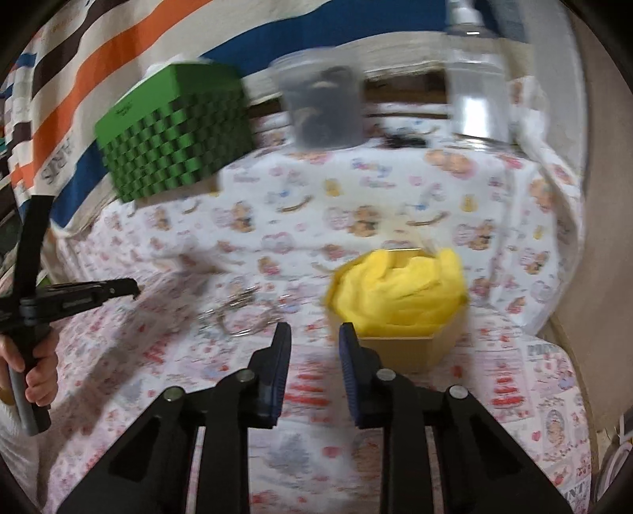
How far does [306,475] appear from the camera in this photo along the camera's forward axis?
0.117 metres

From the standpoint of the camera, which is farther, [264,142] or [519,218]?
[264,142]

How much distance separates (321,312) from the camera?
24.5 cm

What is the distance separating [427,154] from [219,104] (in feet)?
0.745

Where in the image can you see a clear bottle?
(479,87)

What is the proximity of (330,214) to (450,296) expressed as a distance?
138 millimetres

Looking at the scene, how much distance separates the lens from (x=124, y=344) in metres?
0.225

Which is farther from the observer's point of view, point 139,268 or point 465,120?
point 139,268

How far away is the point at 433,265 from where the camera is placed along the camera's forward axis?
8.10 inches

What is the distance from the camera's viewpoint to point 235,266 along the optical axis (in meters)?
0.310

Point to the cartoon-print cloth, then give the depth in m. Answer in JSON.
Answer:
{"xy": [356, 222], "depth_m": 0.238}

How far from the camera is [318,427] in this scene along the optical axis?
0.148m

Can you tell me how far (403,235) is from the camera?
229 mm

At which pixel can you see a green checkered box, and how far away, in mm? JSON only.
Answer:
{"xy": [174, 131], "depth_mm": 179}

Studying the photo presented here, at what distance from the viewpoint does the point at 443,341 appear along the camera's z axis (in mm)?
154

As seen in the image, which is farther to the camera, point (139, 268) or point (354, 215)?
point (139, 268)

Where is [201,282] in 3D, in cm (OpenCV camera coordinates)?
(-15.9, 2.1, 31.3)

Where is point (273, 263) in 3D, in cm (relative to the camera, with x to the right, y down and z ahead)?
(-5.0, -0.5, 29.1)

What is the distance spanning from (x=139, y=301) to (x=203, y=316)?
0.139m

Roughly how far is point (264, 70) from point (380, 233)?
25.4cm
